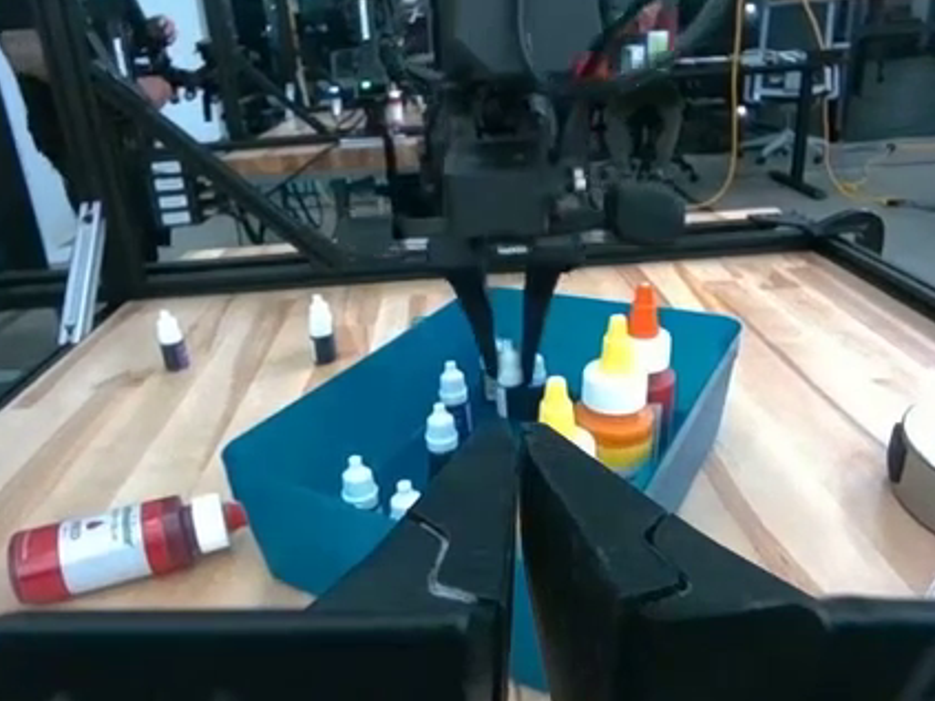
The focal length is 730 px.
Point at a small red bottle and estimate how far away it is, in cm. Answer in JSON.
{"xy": [76, 556], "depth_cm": 33.0}
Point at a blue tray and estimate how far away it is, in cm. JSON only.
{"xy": [361, 416], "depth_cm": 40.8}
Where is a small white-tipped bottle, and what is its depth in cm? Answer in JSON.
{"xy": [321, 319], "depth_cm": 56.8}
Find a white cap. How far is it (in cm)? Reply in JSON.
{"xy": [208, 518], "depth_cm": 35.3}
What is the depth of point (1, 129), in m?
3.12
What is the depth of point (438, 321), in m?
0.47
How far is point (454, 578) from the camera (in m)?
0.06
